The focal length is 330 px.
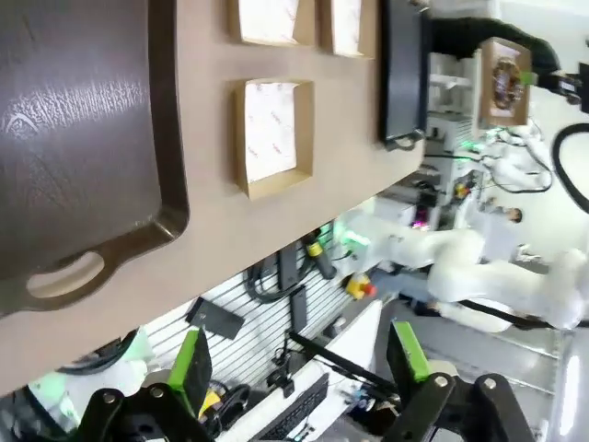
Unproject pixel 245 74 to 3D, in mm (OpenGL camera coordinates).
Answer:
(-59, 182, -371)

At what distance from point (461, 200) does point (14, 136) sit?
2.786 m

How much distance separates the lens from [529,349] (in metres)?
3.212

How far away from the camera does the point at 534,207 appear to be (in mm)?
3220

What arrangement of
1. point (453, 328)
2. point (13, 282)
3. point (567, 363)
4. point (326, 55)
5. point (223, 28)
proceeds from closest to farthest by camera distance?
point (13, 282) < point (223, 28) < point (326, 55) < point (567, 363) < point (453, 328)

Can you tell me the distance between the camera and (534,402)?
2.483 m

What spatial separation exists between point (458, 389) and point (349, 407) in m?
1.366

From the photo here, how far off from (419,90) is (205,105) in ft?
2.227

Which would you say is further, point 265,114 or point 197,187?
point 265,114

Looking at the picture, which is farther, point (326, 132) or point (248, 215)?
point (326, 132)

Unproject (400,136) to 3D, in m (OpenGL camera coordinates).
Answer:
(0.259, 0.216, -0.763)

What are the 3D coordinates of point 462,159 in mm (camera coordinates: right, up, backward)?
(1235, 483, -2203)

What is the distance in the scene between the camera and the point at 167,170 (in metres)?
0.315

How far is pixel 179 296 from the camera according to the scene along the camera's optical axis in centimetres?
38.8

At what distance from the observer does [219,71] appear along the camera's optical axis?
342 mm

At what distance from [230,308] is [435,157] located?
2.077m

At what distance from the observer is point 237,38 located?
1.127 ft

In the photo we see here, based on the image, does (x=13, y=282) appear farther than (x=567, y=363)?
No

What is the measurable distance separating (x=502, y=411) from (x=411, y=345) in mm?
47

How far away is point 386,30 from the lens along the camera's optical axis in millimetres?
572

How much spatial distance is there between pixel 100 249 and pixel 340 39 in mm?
475

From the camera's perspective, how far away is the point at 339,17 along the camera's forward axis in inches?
18.60

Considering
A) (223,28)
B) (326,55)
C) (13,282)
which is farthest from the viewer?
(326,55)
